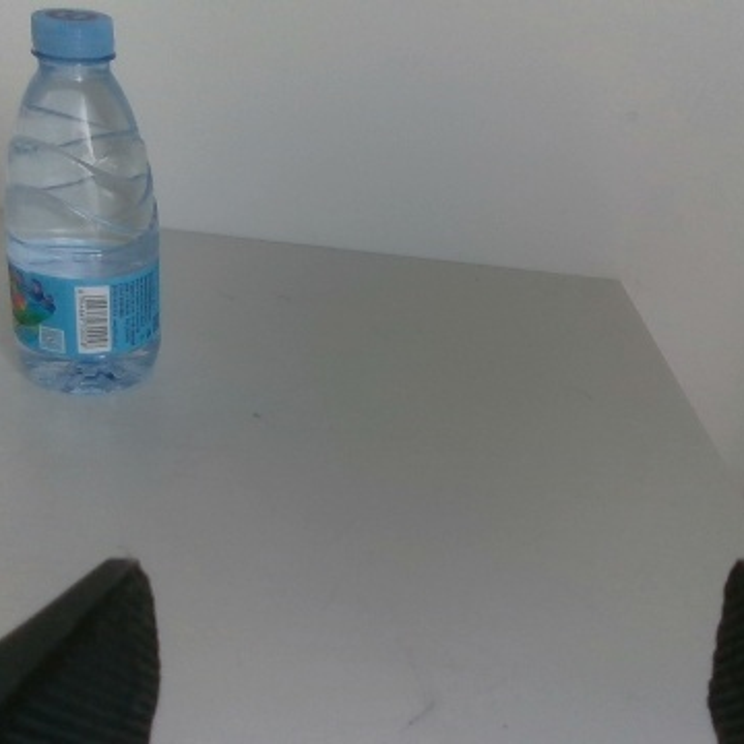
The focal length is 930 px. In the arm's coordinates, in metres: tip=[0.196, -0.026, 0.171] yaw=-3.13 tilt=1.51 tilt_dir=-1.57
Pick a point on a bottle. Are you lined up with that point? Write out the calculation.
Bottle: at (83, 209)
Spot straight below the gripper: below the picture
Error right in the picture ~ -0.137 m
Error up in the picture ~ 0.301 m
Picture right, in the arm's axes = (cos(yaw), sin(yaw)) = (cos(-3.13), sin(-3.13)) = (-1.000, -0.012)
Picture up, in the arm's axes = (-sin(yaw), cos(yaw)) = (0.012, -1.000)
Move = error right * picture right + error up * picture up = -0.137 * (-1.000, -0.012) + 0.301 * (0.012, -1.000) = (0.141, -0.299) m
Goal = tip + move = (0.196, -0.026) + (0.141, -0.299) = (0.337, -0.325) m
Length of the move = sqrt(0.141**2 + (-0.299)**2) = 0.331 m
Lined up (within 0.02 m)? 0.331 >= 0.02, so no
